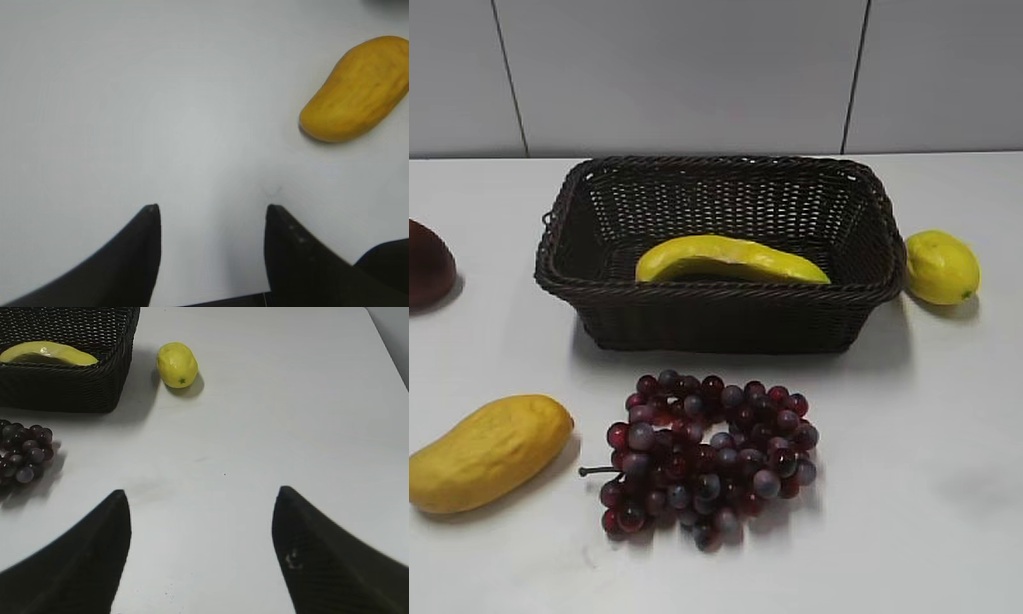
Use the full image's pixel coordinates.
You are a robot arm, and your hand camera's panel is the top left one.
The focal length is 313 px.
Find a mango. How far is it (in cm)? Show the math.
Location: (357, 88)
Endpoints: (335, 66), (387, 114)
Span in the image = √((387 − 335)² + (114 − 66)²) = 71 px
Real span ≈ 5.7 cm
Distance = focal length × real span / span in the image = 313 × 5.7 / 71 = 25.1 cm
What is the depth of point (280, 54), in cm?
30.7
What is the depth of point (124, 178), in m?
0.291
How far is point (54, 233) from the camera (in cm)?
28.4
